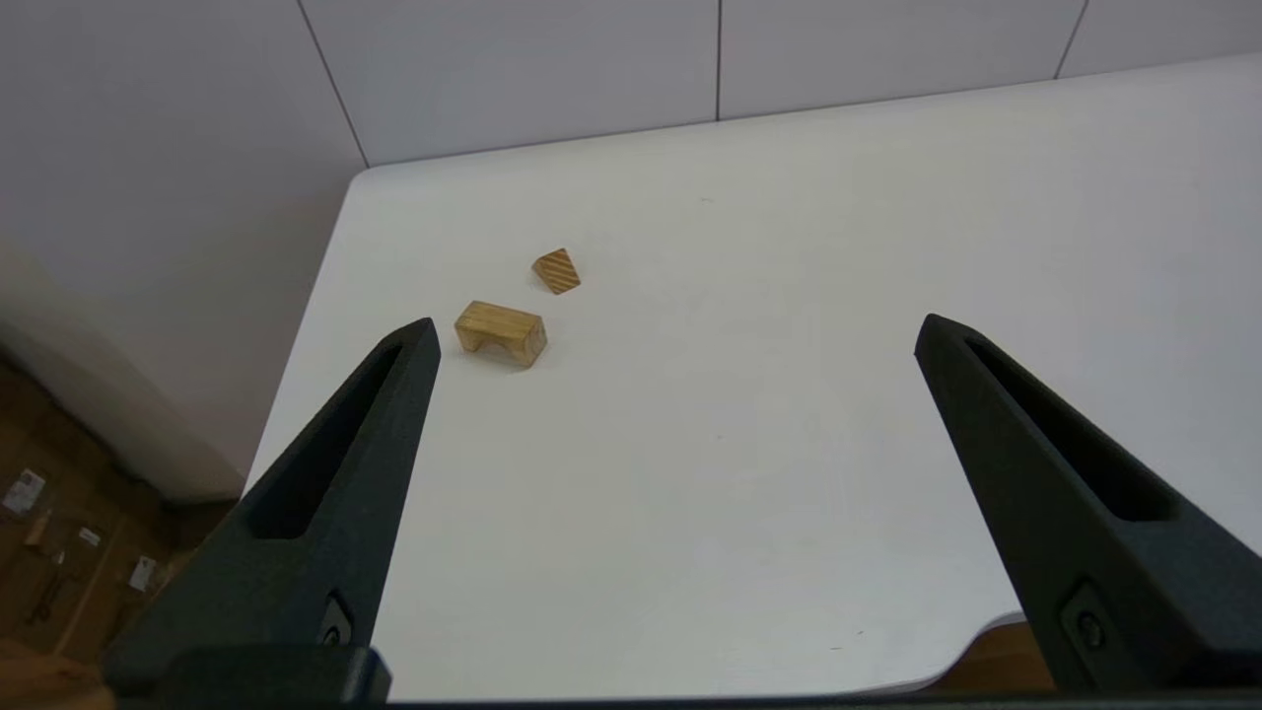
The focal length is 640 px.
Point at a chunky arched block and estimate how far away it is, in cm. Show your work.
Position in the image: (500, 331)
Edges: (457, 321), (545, 344)
Size in the image = √((545 - 457)² + (344 - 321)²) = 91 px
Physical size ≈ 6.7 cm
Depth = focal length × physical size / size in the image = 640 × 6.7 / 91 = 47.1 cm
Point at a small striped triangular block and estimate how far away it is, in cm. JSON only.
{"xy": [558, 271], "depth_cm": 53.6}
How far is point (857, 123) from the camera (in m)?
0.696
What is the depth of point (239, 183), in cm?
68.9
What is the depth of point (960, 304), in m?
0.500
